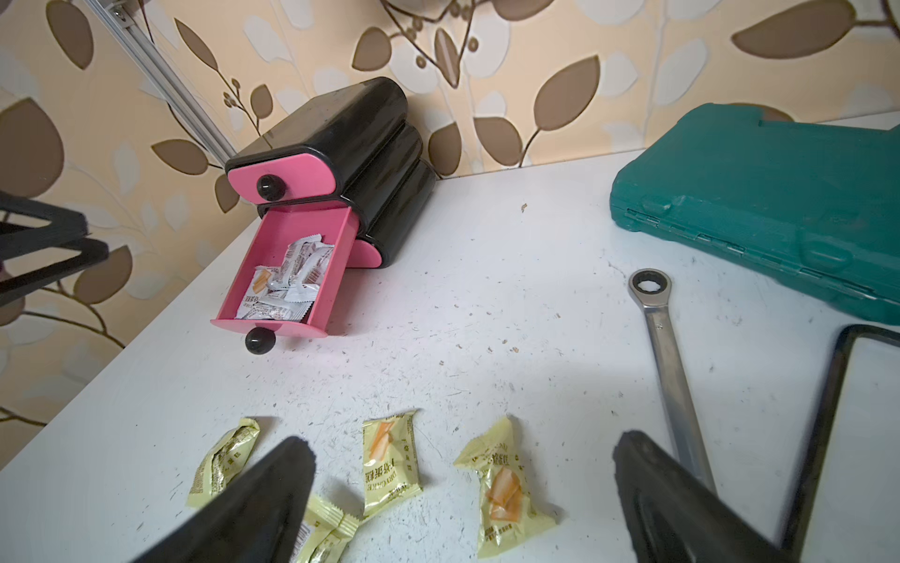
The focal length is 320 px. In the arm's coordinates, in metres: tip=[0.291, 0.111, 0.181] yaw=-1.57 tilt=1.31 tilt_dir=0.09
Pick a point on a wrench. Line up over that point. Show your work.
Wrench: at (651, 300)
Spot straight below the gripper: (541, 559)
Gap right in the picture ~ 0.136 m
Gap up in the picture ~ 0.171 m
Picture right, in the arm's axes = (cos(yaw), sin(yaw)) = (cos(-1.57), sin(-1.57)) = (0.001, -1.000)
Picture up, in the arm's axes = (-sin(yaw), cos(yaw)) = (1.000, 0.001)
Move = gap right * picture right + gap up * picture up = 0.136 * (0.001, -1.000) + 0.171 * (1.000, 0.001) = (0.171, -0.136) m
New position = tip + move = (0.291, 0.111) + (0.171, -0.136) = (0.462, -0.025) m
Distance to move = sqrt(0.171**2 + (-0.136)**2) = 0.218 m
Lined up before the move (within 0.02 m)? 0.218 >= 0.02, so no
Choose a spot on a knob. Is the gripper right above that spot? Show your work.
Knob: at (270, 186)
Spot straight below the gripper: (541, 559)
Gap right in the picture ~ -0.251 m
Gap up in the picture ~ 0.320 m
Picture right, in the arm's axes = (cos(yaw), sin(yaw)) = (cos(-1.57), sin(-1.57)) = (0.001, -1.000)
Picture up, in the arm's axes = (-sin(yaw), cos(yaw)) = (1.000, 0.001)
Move = gap right * picture right + gap up * picture up = -0.251 * (0.001, -1.000) + 0.320 * (1.000, 0.001) = (0.320, 0.251) m
New position = tip + move = (0.291, 0.111) + (0.320, 0.251) = (0.611, 0.362) m
Distance to move = sqrt(0.320**2 + 0.251**2) = 0.407 m
Lined up (within 0.02 m)? 0.407 >= 0.02, so no
